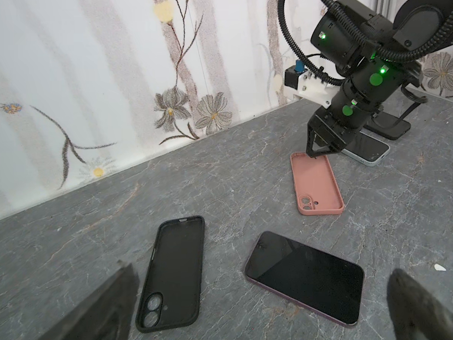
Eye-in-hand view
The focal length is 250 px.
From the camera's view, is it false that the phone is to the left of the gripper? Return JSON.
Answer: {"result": "yes"}
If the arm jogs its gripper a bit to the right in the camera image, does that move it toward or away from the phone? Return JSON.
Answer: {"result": "toward"}
